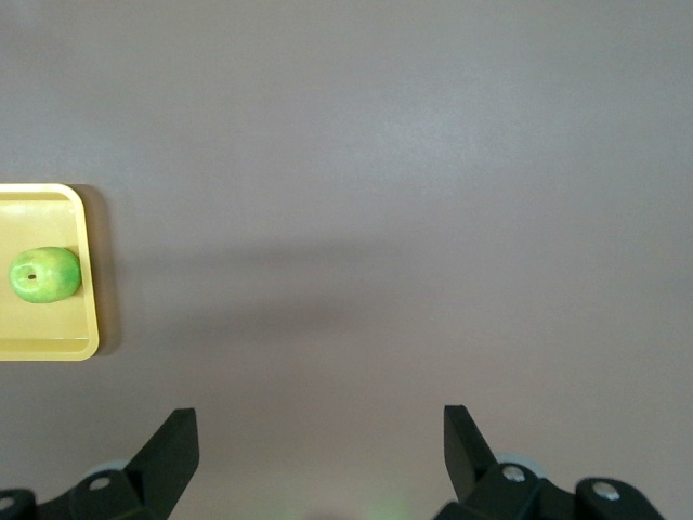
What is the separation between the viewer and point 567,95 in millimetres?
559

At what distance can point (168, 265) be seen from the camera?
62.5 centimetres

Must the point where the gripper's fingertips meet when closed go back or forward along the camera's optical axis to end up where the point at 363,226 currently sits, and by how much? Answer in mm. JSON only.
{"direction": "forward", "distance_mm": 439}

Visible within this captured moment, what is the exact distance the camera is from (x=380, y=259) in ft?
2.001

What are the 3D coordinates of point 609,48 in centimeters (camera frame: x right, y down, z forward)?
(34.2, -28.1, 54.6)

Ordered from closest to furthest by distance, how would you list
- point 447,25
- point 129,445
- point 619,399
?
point 447,25 < point 619,399 < point 129,445

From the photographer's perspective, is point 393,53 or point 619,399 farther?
point 619,399

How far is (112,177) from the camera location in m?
0.604

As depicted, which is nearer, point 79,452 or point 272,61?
point 272,61

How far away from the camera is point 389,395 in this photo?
64.7 centimetres

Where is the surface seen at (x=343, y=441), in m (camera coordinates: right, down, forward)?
(-0.008, 0.286, 0.665)

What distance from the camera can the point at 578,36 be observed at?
545 mm

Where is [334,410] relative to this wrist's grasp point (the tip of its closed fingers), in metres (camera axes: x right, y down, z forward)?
(-0.013, 0.173, 0.492)

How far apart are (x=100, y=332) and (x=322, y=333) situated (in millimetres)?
346

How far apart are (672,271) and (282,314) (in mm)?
570

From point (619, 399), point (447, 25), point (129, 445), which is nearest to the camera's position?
point (447, 25)

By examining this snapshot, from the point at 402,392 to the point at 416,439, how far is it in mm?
83

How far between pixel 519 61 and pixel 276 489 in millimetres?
740

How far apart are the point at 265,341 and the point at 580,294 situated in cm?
47.2

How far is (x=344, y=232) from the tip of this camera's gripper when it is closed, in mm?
453

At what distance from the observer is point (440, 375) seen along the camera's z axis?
25.12 inches

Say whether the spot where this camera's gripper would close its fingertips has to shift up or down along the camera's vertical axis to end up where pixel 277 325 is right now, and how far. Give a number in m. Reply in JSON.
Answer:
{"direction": "down", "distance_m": 0.037}

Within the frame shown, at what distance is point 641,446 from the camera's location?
64.5 centimetres

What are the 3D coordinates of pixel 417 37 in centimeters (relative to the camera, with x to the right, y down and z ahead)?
(9.1, -29.8, 55.4)

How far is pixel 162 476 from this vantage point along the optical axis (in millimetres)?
121

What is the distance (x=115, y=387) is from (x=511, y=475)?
2.337ft

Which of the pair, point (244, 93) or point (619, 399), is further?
point (619, 399)
